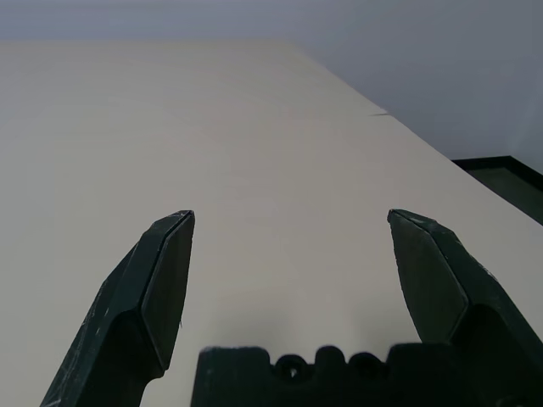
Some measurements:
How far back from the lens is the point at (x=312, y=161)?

35.8 cm

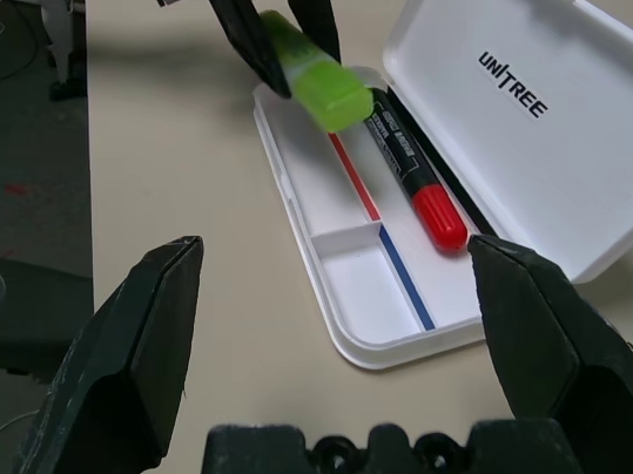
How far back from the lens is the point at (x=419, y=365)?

18.7 cm

